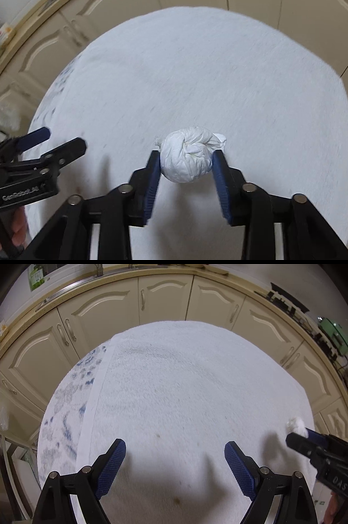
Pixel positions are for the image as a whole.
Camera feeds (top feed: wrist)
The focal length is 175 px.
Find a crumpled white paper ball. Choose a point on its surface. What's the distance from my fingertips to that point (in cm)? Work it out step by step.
Where the fingertips would meet: at (186, 158), depth ~ 12.9 cm
Crumpled white paper ball: at (189, 157), depth ~ 11.8 cm
Ahead = object depth - fingertip depth = 11.8 - 12.9 = -1.1 cm
Right of the fingertips ~ 0.2 cm
Down from the fingertips ~ -0.4 cm
Straight-line distance = sqrt(ahead**2 + right**2 + down**2) = sqrt((-1.1)**2 + 0.2**2 + (-0.4)**2) = 1.2 cm
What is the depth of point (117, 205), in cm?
6.4
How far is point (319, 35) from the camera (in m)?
0.510
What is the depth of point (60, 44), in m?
0.623
